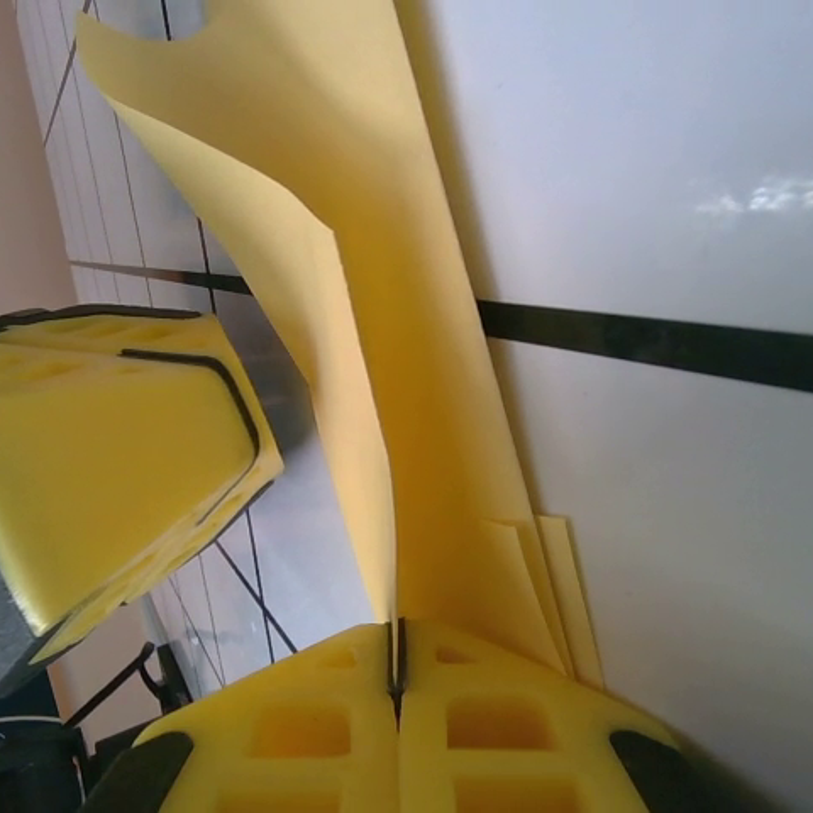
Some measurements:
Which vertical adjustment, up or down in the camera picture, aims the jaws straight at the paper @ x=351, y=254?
up

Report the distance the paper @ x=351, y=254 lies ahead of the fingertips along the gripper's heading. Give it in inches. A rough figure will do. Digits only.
1

